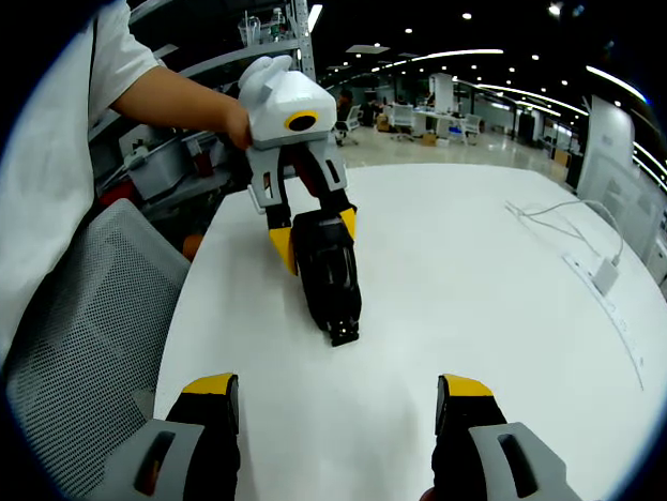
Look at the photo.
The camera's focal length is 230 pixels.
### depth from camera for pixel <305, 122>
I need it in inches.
6.2 inches

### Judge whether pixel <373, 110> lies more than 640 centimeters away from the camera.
No

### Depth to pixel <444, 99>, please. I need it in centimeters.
356.6 centimeters

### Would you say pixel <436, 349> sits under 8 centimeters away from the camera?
No

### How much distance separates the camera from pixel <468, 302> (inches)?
7.6 inches

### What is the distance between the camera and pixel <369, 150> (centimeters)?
313.7 centimeters

